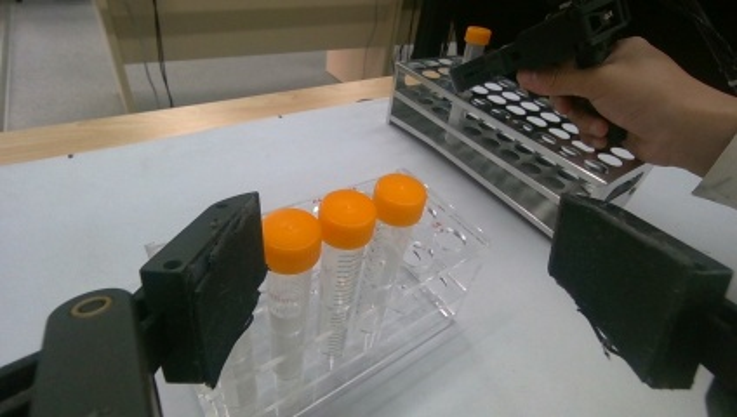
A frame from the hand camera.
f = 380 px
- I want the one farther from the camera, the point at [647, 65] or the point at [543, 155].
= point at [543, 155]
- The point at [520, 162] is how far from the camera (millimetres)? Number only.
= 330
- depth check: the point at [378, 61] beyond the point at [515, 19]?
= Yes
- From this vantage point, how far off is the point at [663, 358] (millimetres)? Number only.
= 67
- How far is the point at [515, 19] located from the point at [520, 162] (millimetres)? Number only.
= 1147
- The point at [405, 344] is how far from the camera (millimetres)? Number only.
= 230
